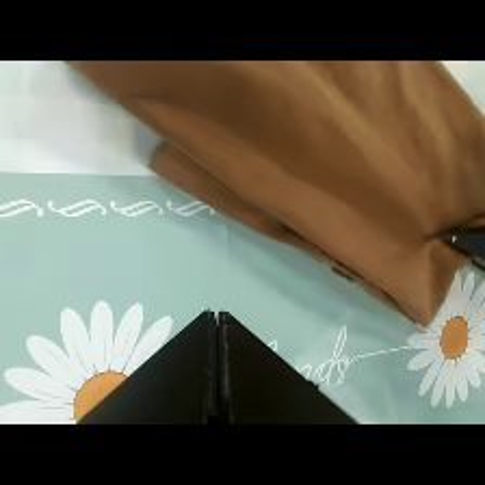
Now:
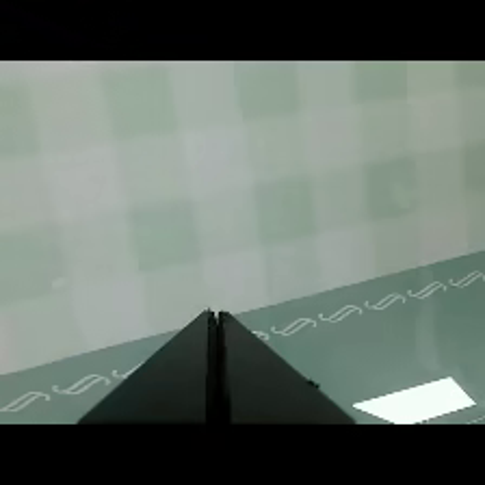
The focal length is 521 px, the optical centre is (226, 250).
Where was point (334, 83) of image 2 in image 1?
out of view
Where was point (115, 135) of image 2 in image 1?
out of view
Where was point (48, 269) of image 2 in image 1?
out of view
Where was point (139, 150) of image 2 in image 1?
out of view
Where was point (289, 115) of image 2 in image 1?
out of view
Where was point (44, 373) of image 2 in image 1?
out of view
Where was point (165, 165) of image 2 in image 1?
out of view
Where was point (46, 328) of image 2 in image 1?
out of view
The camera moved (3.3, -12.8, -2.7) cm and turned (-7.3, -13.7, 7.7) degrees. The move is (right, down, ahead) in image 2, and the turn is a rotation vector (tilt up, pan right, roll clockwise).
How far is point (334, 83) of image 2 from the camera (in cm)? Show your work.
Match in image 1: out of view, so can't triangulate
Depth by eye ≈ 33.0 cm
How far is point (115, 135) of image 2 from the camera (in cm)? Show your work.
Match in image 1: out of view, so can't triangulate
Depth by eye ≈ 29.6 cm
